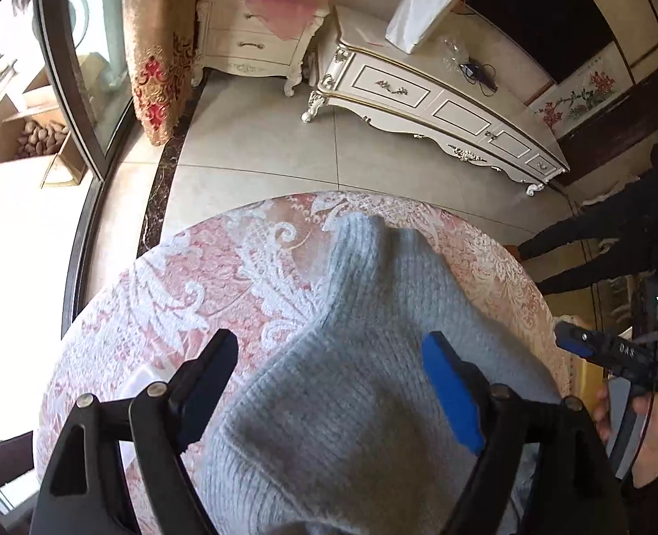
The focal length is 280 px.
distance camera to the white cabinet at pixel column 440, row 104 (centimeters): 110
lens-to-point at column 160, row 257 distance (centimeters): 18
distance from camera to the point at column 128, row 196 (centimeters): 83
